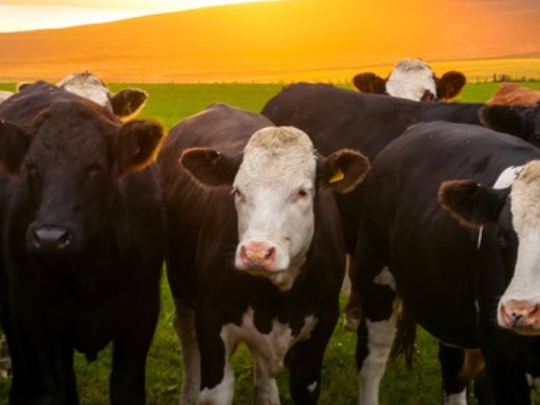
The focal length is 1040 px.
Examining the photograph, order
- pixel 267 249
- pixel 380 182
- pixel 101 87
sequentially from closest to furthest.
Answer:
pixel 267 249 < pixel 380 182 < pixel 101 87

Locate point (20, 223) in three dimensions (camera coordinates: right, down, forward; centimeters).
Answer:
(-129, 11, 558)

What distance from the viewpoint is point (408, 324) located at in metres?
7.20

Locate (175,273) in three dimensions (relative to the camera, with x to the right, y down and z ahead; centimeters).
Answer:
(-57, 43, 643)

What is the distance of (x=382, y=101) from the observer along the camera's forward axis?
26.7ft

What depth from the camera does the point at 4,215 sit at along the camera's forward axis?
586 centimetres

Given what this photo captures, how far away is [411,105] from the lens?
26.3ft

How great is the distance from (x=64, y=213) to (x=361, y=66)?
68673mm

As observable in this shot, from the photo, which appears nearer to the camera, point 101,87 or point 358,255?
point 358,255

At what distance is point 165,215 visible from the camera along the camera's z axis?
598cm

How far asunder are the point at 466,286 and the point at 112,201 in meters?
1.89

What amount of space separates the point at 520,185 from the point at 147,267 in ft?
7.02

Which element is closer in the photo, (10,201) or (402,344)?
(10,201)

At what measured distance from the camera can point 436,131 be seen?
20.6ft

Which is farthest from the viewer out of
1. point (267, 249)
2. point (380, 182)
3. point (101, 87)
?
point (101, 87)

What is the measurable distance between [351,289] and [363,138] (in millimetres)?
1854

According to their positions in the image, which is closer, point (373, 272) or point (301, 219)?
point (301, 219)

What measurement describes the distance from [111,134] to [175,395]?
98.6 inches

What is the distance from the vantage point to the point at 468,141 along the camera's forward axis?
587cm

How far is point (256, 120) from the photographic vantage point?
22.9 ft

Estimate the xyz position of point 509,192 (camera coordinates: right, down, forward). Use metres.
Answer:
(1.10, -0.05, 4.73)

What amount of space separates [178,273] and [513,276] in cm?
252

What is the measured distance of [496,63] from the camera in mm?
76954
